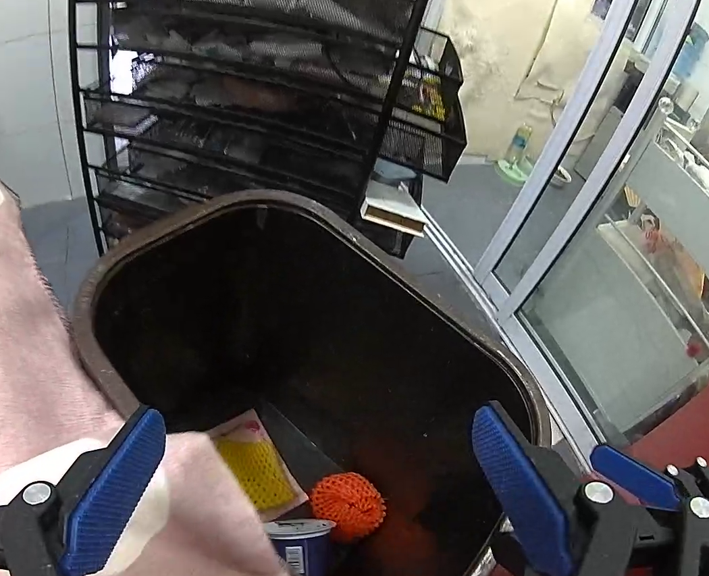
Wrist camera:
<question>Report the point-to-point distance between point x=676, y=306 and point x=294, y=554. In millimetres, please.</question>
<answer>966</answer>
<question>How far are point x=638, y=138 and point x=456, y=391 from each other, in millimetres?</question>
<answer>817</answer>
<question>Point x=312, y=17 is how far from the camera, in millimetres?</question>
<answer>395</answer>
<question>Point x=294, y=554: less than 200 millimeters from camera? Yes or no?</question>
<answer>no</answer>
<question>How far away does point x=676, y=306 sit from the point where this was shot, in millimetres?</question>
<answer>776</answer>
<question>What depth does the camera see point x=638, y=138 at, in millimetres?</question>
<answer>727</answer>
<question>Point x=456, y=391 — depth, in millimetres?</question>
<answer>310</answer>
